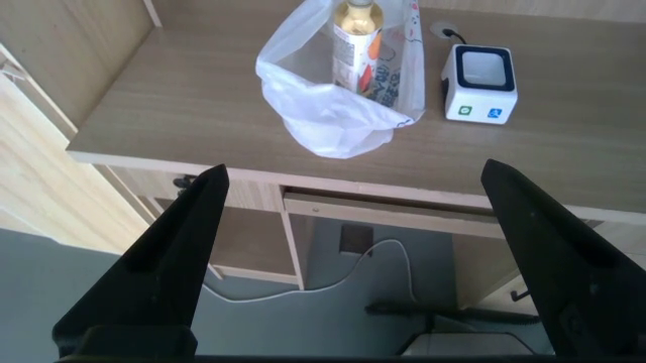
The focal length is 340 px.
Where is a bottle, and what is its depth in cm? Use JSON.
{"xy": [357, 14], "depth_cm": 43.9}
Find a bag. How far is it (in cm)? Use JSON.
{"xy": [341, 124], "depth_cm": 42.0}
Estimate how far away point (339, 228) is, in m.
1.210
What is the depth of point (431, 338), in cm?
86.5
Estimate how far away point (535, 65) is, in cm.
61.3
